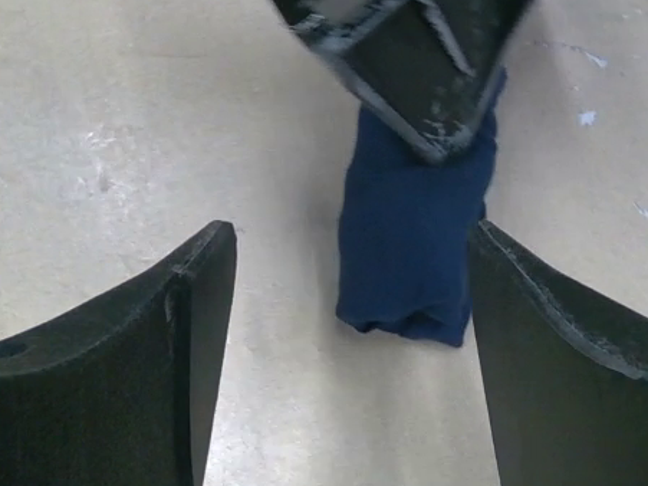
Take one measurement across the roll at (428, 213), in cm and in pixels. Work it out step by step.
Real span ≈ 4.2 cm
Edges: (343, 200), (478, 221)
Apparent span = √((478 - 343)² + (221 - 200)²) = 137 px
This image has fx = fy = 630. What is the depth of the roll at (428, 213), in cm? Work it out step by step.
Distance from the camera = focal length × real span / apparent span = 630 × 4.2 / 137 = 19.3 cm
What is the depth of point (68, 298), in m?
0.206
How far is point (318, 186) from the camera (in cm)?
21.3
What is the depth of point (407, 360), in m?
0.204
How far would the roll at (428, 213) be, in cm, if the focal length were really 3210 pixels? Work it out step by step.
Distance from the camera = focal length × real span / apparent span = 3210 × 4.2 / 137 = 98.4 cm
